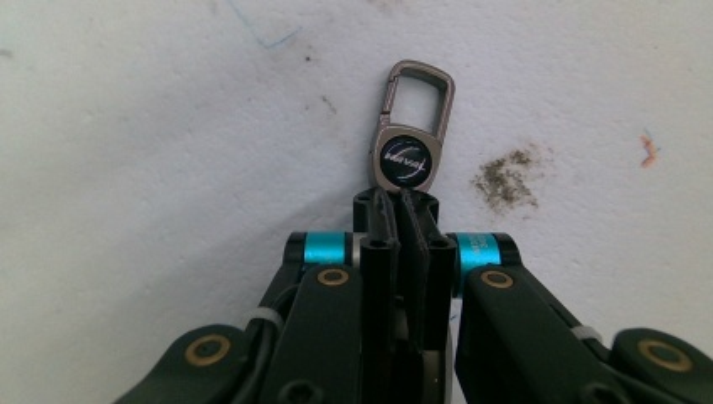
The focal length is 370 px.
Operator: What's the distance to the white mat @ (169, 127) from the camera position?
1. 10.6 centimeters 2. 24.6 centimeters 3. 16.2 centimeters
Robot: 1. 10.6 centimeters
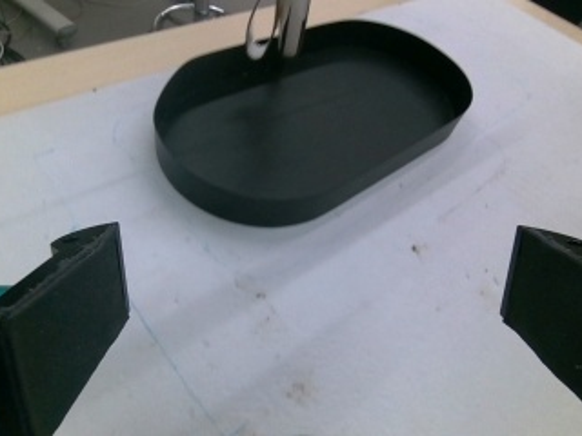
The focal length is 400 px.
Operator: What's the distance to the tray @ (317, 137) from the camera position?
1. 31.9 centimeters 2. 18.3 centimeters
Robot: 1. 31.9 centimeters
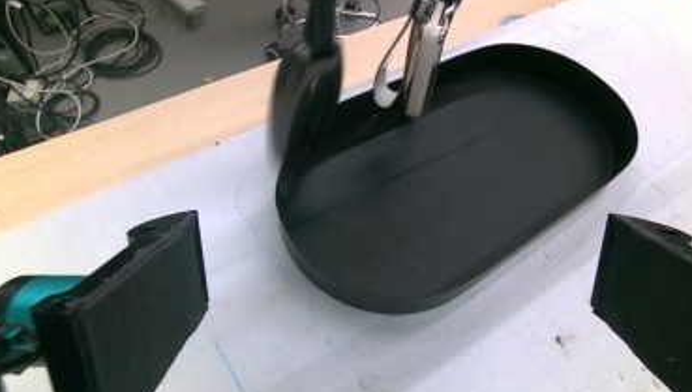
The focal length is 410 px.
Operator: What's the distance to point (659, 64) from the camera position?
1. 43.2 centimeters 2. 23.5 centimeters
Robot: 1. 43.2 centimeters
